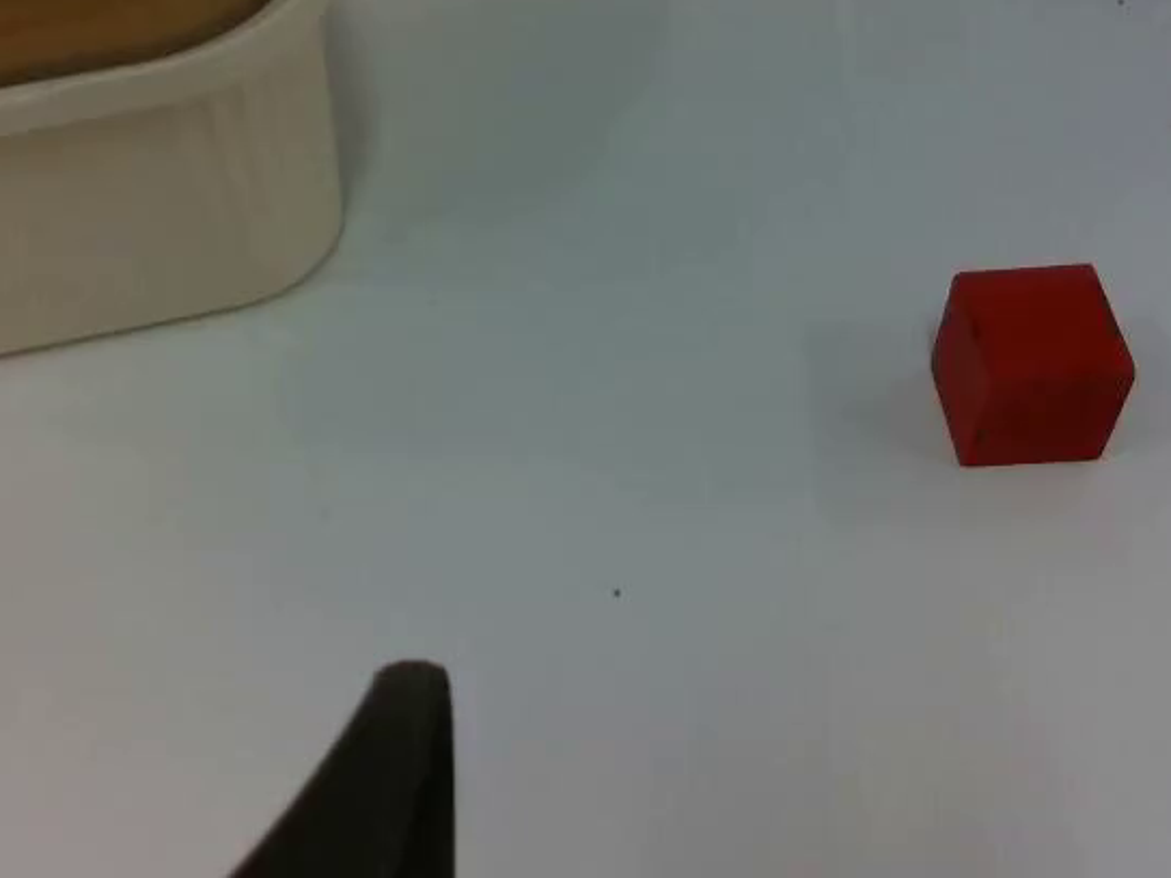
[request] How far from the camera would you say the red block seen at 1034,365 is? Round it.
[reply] 45 centimetres
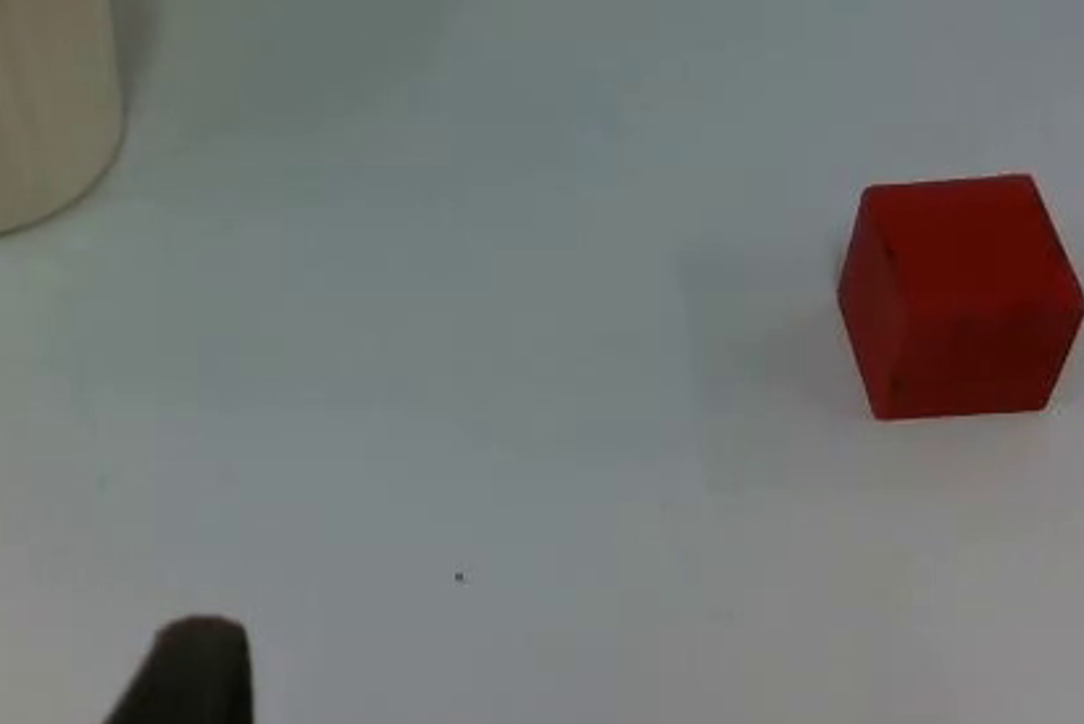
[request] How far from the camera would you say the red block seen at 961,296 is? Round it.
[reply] 45 centimetres
